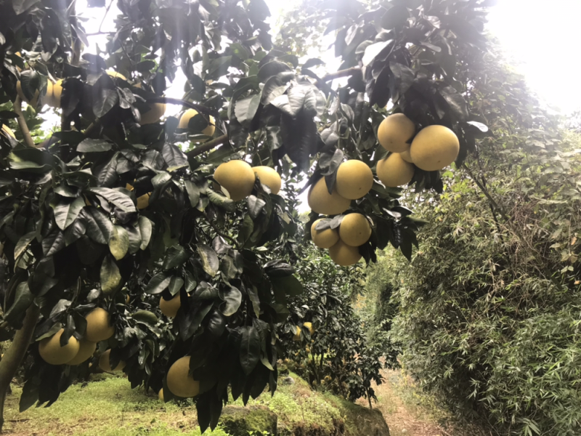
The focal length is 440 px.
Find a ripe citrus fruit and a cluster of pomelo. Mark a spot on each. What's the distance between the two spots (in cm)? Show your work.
Ripe citrus fruit: at (434, 147), depth: about 129.3 cm
Cluster of pomelo: at (337, 205), depth: about 150.2 cm
Gap across the image: about 31.3 cm
Depth gap = 150.2 - 129.3 = 20.9 cm
Distance = sqrt(gap across the image^2 + depth gap^2) = sqrt(31.3^2 + 20.9^2) = 37.6 cm
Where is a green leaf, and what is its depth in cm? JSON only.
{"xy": [115, 198], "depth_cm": 116.1}
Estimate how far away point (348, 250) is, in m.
1.751
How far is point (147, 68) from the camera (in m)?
1.806
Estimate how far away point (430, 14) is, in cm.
134.6
